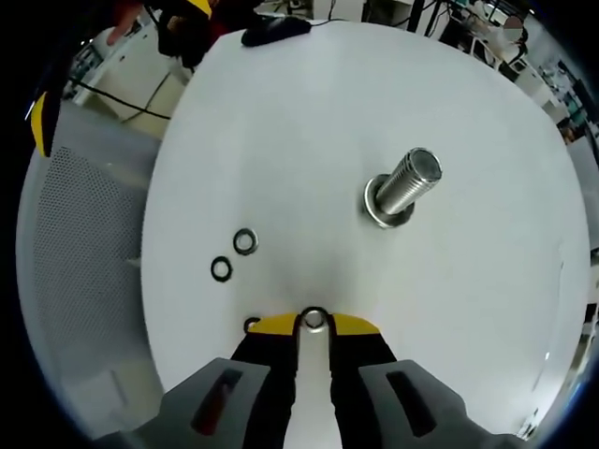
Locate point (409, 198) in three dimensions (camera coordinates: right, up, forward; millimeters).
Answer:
(51, 15, 88)

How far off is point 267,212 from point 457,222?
0.494 feet

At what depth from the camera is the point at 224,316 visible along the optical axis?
12.5 cm

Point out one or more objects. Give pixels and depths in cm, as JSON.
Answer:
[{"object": "steel upright bolt", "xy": [401, 193], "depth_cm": 8.7}]

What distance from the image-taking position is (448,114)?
0.15 meters

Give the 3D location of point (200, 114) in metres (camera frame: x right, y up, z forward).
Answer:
(-0.112, 0.122, 0.164)

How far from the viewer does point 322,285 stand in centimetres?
12.6

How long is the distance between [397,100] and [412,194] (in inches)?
5.50

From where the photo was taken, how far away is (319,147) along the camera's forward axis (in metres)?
0.14

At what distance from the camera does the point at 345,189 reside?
13.7 cm

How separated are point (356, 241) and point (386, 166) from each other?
0.06 metres

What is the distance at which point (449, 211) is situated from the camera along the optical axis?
0.13 meters

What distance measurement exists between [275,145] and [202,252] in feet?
0.33

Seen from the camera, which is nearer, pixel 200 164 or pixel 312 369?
pixel 312 369

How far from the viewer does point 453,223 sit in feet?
0.42

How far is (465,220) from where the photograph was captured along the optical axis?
12.8cm

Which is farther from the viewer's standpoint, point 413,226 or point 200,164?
point 200,164

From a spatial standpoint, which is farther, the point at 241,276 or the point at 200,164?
the point at 200,164
